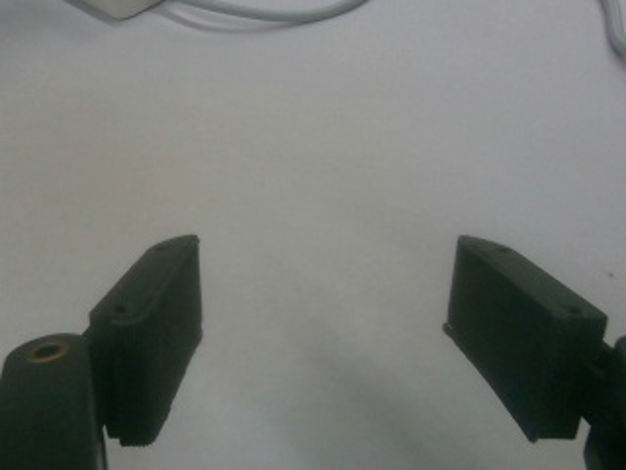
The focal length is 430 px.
Comparing the spot at (110, 20) with the spot at (153, 89), the nearer to the camera is the spot at (153, 89).
By my estimate, the spot at (335, 136) is 23.0 centimetres from the camera.
Of the spot at (501, 261) and the spot at (20, 140), nearest the camera position is the spot at (501, 261).
The spot at (274, 282) appears at a camera distance of 18.2 centimetres.
The spot at (38, 71) lies at roughly 28.2 centimetres from the camera.
